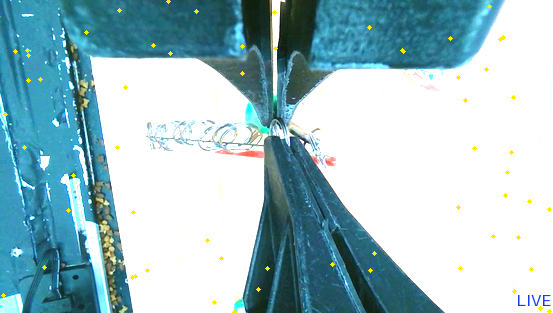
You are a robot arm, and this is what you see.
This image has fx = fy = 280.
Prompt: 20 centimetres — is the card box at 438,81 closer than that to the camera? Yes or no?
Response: No.

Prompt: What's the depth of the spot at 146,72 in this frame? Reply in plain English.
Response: Around 31.2 centimetres.

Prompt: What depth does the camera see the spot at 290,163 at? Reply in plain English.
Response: That's 11.2 centimetres.

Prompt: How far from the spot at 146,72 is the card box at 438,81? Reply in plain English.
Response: Just about 38.9 centimetres.

